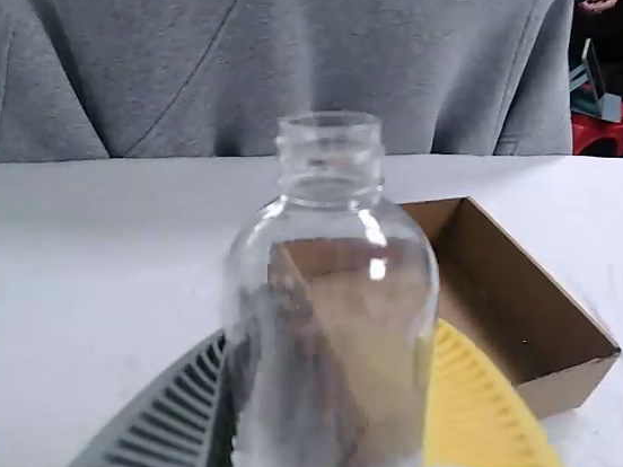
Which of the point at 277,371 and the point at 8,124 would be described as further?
the point at 8,124

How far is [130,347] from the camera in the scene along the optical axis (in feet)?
1.013

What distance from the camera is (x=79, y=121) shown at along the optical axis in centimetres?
42.9

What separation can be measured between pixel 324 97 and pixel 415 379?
394 millimetres

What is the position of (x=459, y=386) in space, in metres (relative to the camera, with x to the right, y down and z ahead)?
(0.028, 0.029, 0.098)

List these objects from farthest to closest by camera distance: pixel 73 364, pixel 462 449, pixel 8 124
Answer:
pixel 8 124 → pixel 73 364 → pixel 462 449

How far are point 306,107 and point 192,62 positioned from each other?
106 millimetres

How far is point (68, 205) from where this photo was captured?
0.411 meters

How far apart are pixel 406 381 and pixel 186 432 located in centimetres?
4.0

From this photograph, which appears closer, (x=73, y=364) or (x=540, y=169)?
(x=73, y=364)

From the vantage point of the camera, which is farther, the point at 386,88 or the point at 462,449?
the point at 386,88

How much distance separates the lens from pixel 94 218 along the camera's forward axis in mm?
401

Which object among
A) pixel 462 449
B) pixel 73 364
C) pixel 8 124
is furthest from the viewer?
pixel 8 124

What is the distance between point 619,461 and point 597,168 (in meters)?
0.358

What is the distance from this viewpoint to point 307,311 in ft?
0.297

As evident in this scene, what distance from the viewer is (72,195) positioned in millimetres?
422

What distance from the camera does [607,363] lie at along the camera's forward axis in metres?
0.269

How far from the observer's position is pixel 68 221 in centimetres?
39.6

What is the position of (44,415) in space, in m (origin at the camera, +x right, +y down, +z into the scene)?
(-0.140, 0.096, 0.271)

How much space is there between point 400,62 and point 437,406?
0.409 meters

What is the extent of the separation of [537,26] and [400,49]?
0.402 feet

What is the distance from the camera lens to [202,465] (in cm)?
8.1

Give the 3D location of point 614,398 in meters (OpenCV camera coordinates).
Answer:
(0.183, 0.100, 0.308)
